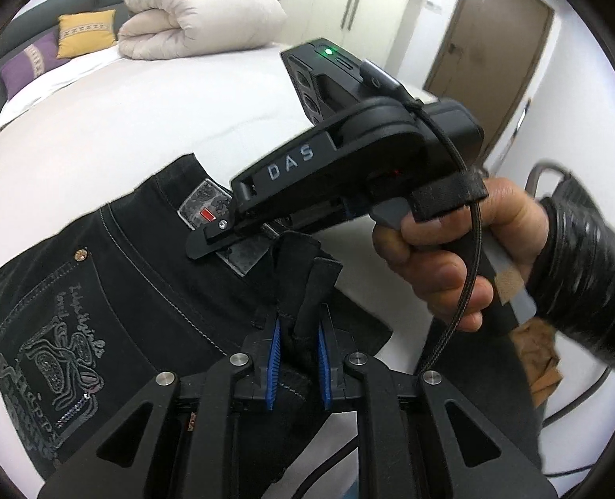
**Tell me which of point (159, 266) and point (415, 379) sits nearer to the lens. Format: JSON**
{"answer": "point (415, 379)"}

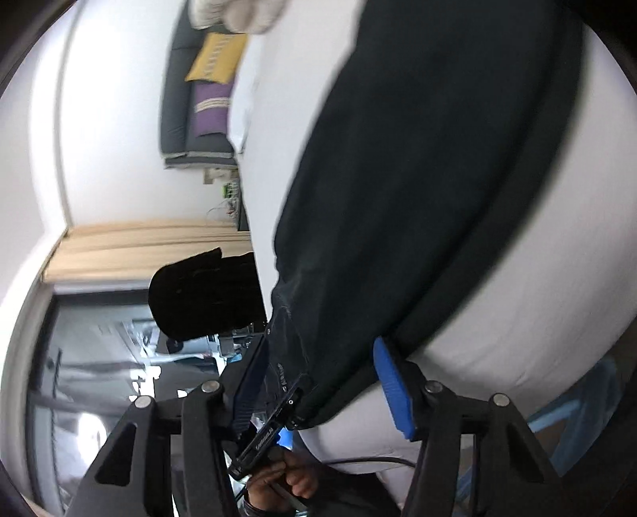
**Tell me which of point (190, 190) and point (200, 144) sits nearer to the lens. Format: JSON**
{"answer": "point (200, 144)"}

